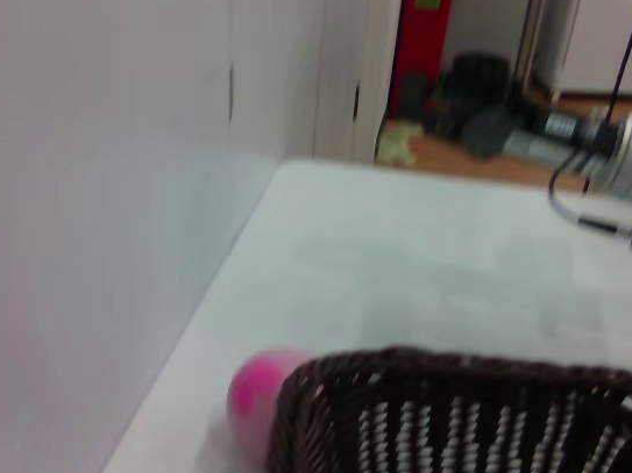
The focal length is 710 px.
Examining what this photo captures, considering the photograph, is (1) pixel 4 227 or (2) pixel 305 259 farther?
(2) pixel 305 259

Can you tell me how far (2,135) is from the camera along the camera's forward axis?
0.257 meters

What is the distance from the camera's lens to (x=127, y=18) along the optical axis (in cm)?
34.5

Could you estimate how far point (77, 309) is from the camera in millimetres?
335

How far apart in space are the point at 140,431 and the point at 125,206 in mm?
139

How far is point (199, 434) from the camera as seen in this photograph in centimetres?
41.9

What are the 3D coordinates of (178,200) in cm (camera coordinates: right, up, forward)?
(-8.8, 2.3, 45.4)

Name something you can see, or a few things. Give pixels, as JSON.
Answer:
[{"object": "peach", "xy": [257, 398]}]

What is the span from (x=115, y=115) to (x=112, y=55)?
0.029m

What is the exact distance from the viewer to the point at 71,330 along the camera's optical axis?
0.332 meters

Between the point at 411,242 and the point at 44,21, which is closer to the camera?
the point at 44,21

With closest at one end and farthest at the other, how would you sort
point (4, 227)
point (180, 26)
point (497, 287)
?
1. point (4, 227)
2. point (180, 26)
3. point (497, 287)

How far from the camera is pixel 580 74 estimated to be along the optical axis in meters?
2.658

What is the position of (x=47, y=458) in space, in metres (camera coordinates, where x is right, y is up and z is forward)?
(-0.124, -0.103, 0.327)

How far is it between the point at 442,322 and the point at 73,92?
33.7cm

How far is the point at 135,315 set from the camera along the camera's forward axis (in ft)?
1.339

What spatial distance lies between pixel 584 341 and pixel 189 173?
12.67 inches

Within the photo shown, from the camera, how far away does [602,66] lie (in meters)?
2.642
